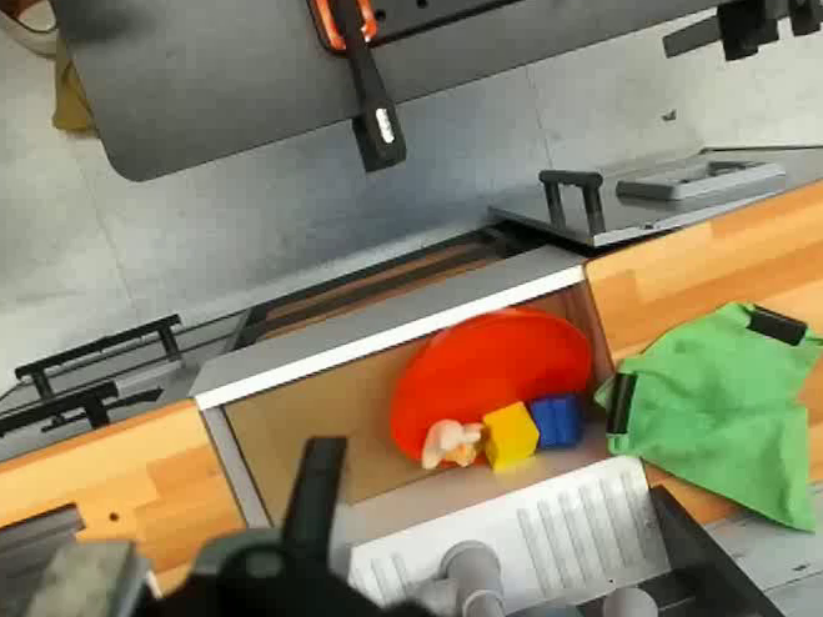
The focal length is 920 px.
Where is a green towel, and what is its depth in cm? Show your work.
Pixel: (714, 429)
Opposite edges: (630, 358), (807, 432)
Size in the image = √((807 − 630)² + (432 − 358)²) = 192 px
Physical size ≈ 15.9 cm
Distance from the camera = focal length × physical size ÷ size in the image = 920 × 15.9 ÷ 192 = 76.2 cm
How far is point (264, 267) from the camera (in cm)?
129.8
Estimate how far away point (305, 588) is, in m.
0.108
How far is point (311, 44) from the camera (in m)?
0.542
